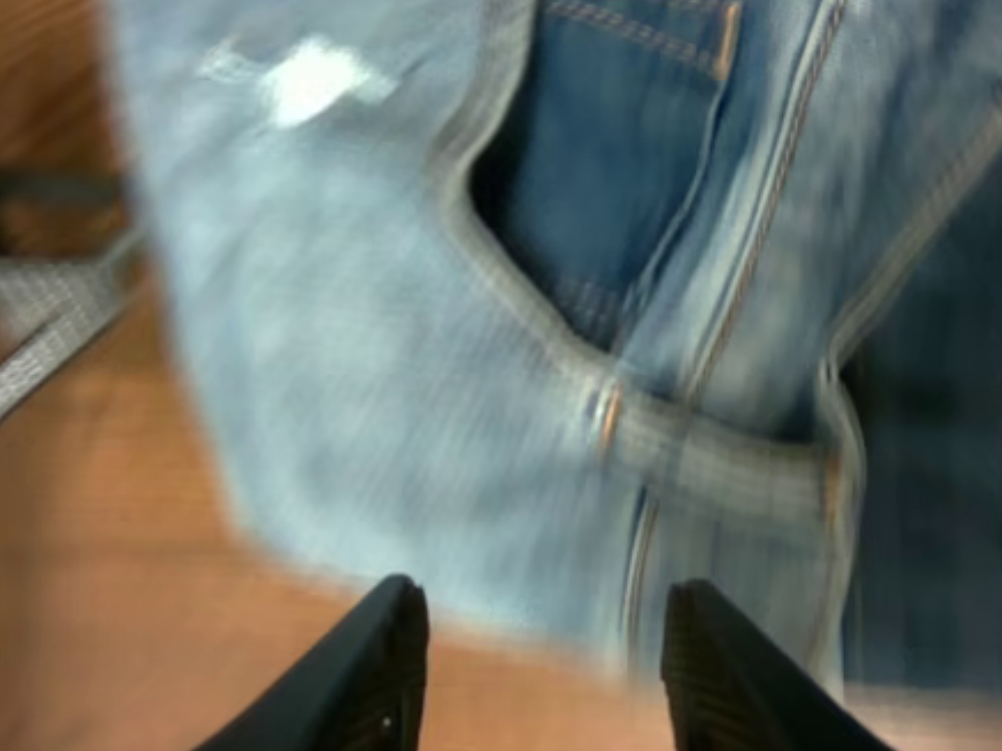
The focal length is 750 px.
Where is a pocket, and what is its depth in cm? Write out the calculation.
Position in the image: (587, 173)
Edges: (510, 112), (699, 177)
Apparent size = sqrt((699 - 510)^2 + (177 - 112)^2) = 200 px
Physical size ≈ 5.4 cm
Distance = focal length * physical size / apparent size = 750 * 5.4 / 200 = 20.3 cm
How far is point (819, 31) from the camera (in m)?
0.17
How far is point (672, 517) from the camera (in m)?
0.20
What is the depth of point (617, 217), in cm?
19.5
